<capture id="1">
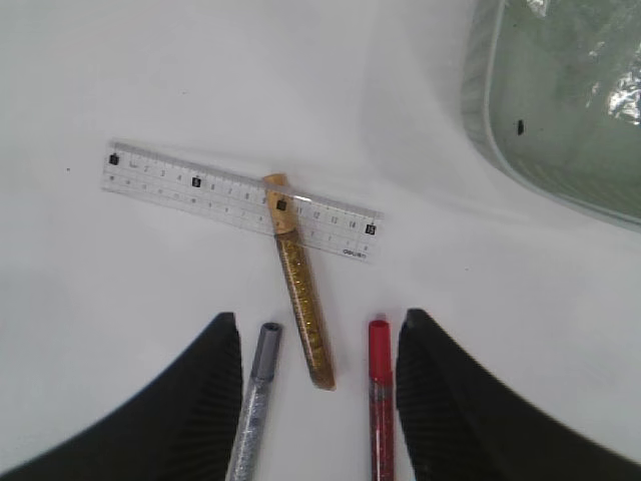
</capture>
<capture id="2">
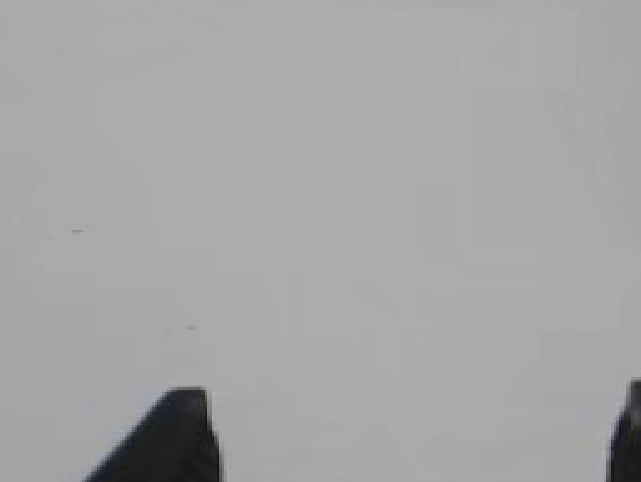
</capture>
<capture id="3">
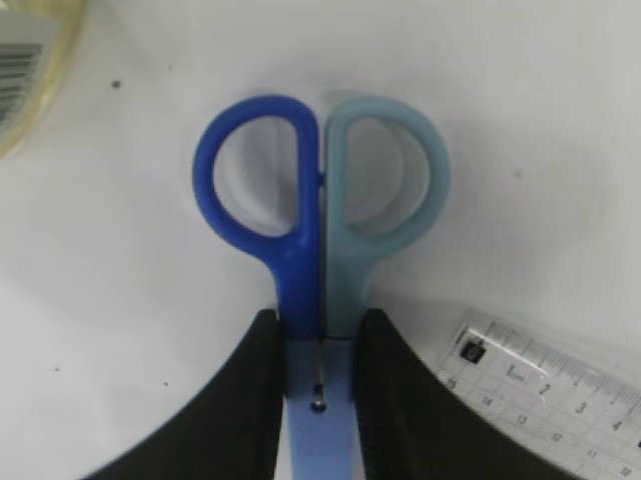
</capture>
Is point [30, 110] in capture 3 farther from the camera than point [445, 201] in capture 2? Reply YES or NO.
NO
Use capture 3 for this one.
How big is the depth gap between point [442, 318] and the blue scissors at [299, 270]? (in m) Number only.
0.021
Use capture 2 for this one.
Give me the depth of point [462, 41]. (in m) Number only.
0.448
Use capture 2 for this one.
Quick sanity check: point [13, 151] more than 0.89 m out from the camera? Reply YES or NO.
NO
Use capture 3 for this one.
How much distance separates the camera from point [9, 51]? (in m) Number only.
0.079
